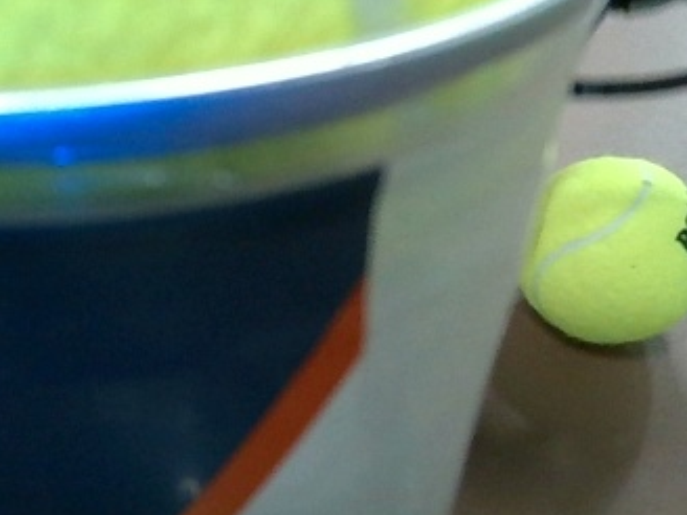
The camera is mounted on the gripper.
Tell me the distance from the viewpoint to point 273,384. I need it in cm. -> 7.4
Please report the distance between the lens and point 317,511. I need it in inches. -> 3.2
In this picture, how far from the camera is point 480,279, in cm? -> 9.0
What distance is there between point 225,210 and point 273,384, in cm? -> 1.7
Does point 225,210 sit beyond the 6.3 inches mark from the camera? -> no
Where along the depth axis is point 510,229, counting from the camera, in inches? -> 3.7
